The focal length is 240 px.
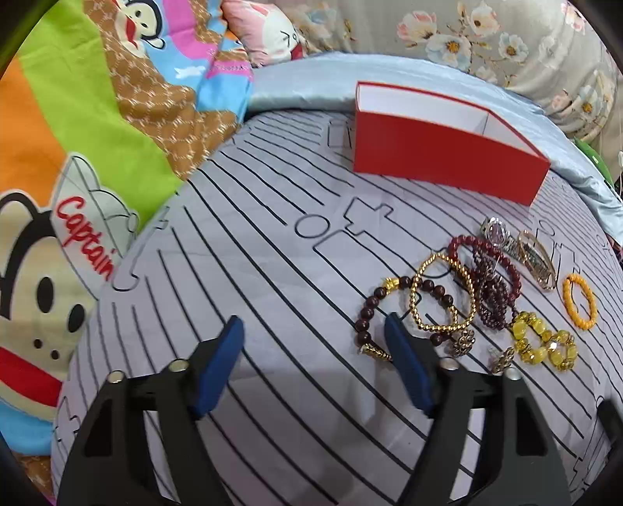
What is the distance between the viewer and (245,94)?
348 mm

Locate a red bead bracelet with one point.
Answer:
[467, 241]

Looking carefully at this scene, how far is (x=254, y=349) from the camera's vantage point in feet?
0.402

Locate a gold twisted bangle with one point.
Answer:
[424, 268]

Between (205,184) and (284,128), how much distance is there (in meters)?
0.156

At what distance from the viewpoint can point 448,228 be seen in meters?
0.175

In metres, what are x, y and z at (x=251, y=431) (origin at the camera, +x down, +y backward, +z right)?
(0.090, -0.093, -0.030)

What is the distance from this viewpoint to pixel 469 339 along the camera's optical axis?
0.358ft

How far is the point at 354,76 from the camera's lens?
1.454ft

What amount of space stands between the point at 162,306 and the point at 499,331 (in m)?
0.229

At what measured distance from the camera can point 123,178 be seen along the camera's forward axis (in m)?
0.169

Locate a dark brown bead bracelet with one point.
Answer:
[368,311]

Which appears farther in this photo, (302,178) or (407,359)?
(302,178)

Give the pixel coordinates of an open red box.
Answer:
(447, 155)

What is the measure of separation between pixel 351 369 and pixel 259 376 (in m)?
0.049

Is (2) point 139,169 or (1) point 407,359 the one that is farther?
(2) point 139,169

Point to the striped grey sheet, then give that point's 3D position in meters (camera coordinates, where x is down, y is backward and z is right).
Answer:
(272, 253), at (0.000, -0.164, -0.027)

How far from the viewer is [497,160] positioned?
0.563 feet

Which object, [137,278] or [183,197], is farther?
[183,197]

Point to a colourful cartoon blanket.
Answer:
(78, 155)

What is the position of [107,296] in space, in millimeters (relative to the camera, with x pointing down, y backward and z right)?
(36, -142, -168)

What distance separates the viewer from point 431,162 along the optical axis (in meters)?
0.199

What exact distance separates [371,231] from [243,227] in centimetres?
9.8
